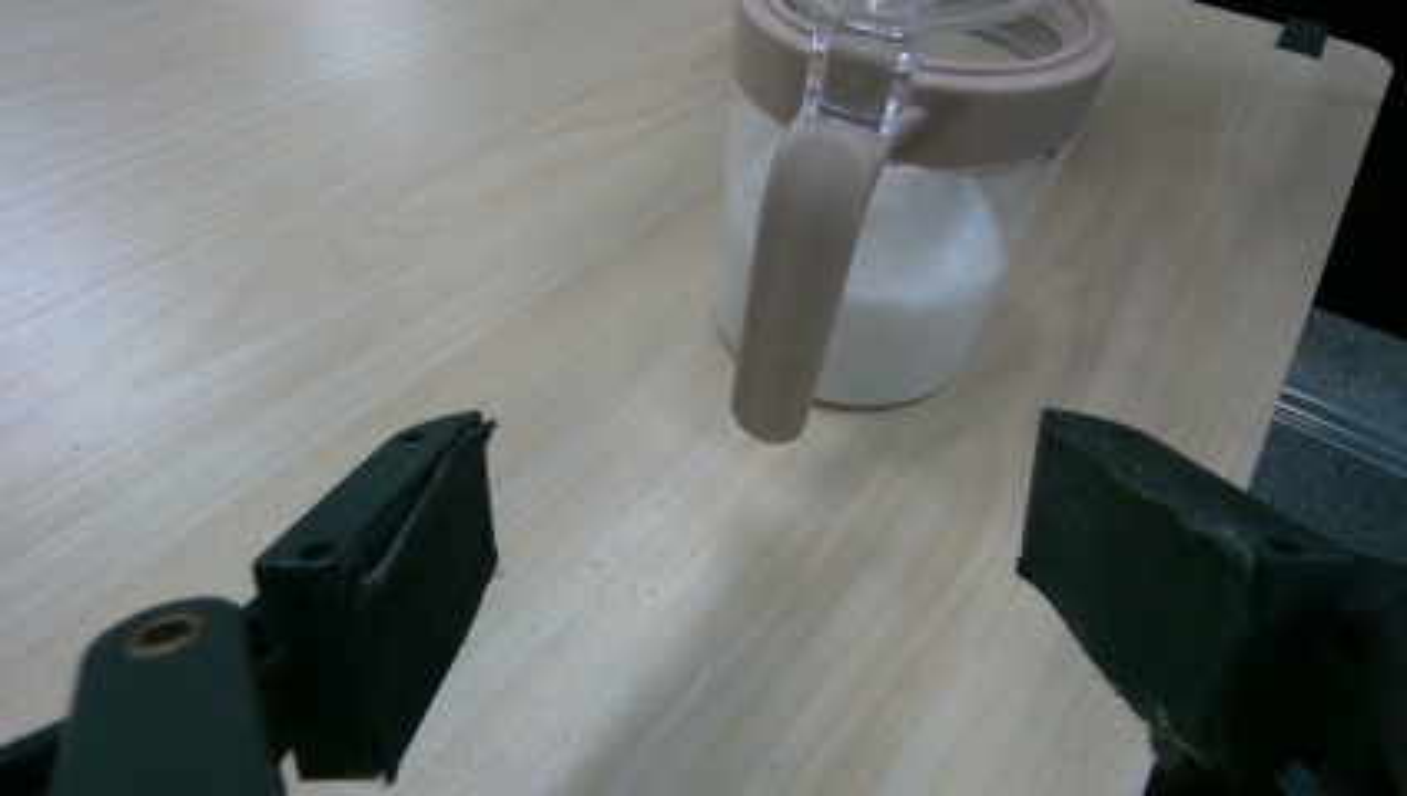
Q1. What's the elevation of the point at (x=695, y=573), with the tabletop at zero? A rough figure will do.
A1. About 0 inches

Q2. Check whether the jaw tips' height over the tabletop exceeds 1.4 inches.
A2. Yep

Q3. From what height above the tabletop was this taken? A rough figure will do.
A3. About 6 inches

